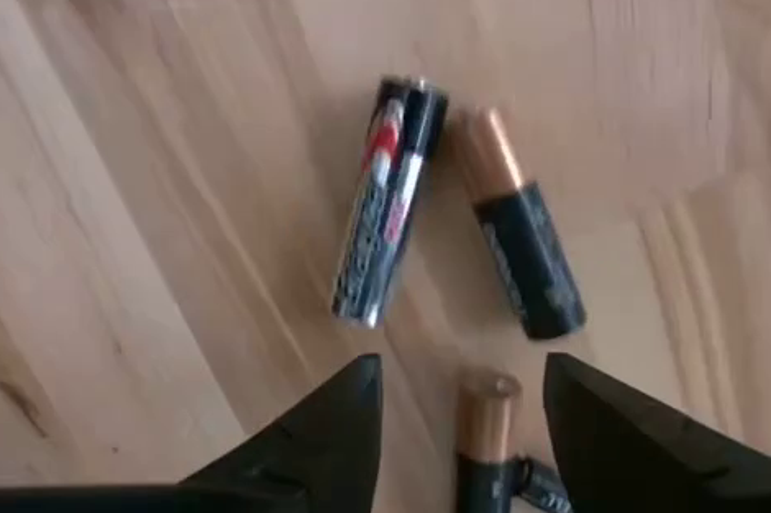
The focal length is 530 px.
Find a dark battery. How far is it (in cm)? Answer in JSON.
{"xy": [407, 113], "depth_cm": 10.5}
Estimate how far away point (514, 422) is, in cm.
13.2
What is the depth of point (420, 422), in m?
0.135
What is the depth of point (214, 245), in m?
0.125
